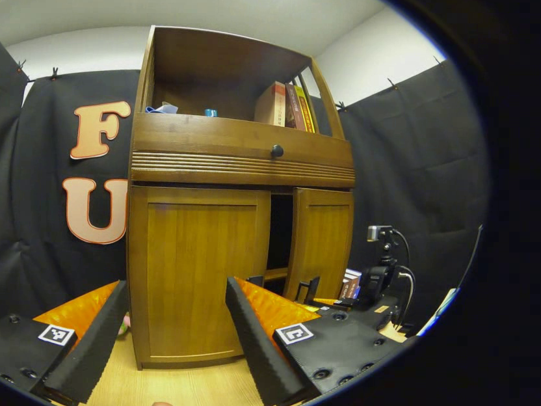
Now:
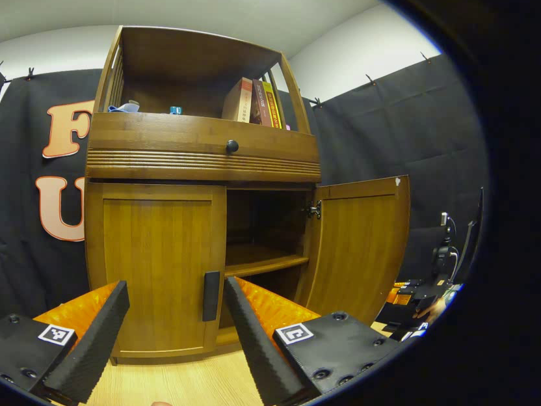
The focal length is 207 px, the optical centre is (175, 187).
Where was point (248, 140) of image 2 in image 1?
[290, 145]
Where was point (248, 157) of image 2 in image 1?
[290, 162]
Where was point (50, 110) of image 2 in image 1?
[77, 111]
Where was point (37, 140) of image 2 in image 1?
[64, 140]
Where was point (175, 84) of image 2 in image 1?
[203, 87]
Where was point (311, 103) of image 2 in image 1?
[337, 107]
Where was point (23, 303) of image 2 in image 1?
[43, 306]
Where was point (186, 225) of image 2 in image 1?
[231, 230]
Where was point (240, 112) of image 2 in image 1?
[275, 117]
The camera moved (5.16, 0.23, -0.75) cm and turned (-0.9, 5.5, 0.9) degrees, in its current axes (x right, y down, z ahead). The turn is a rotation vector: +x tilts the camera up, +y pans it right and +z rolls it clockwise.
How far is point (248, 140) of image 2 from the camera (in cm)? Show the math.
Same point in image 1: (290, 145)
Lens distortion: too large to triangulate
Estimated depth ≈ 43.7 cm
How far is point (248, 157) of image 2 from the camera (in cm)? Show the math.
Same point in image 1: (290, 162)
Lens distortion: too large to triangulate
Estimated depth ≈ 43.2 cm
